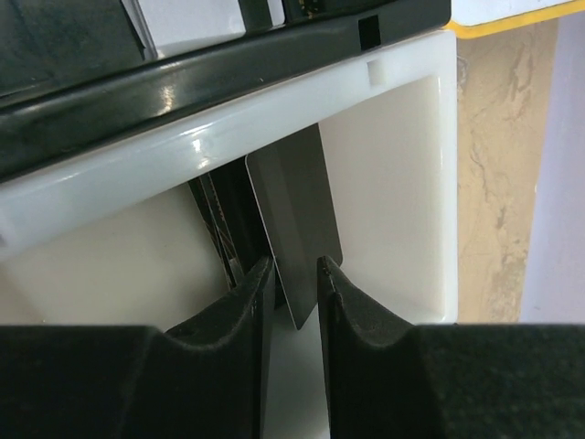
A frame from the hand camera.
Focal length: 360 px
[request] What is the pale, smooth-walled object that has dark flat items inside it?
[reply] It is a white plastic bin.
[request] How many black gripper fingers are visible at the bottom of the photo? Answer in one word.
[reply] Two
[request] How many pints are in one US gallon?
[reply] Eight pints
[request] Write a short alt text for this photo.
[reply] Gripper reaching for a flat grey item in a white bin
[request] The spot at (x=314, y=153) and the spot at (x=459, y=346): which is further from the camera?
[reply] the spot at (x=314, y=153)
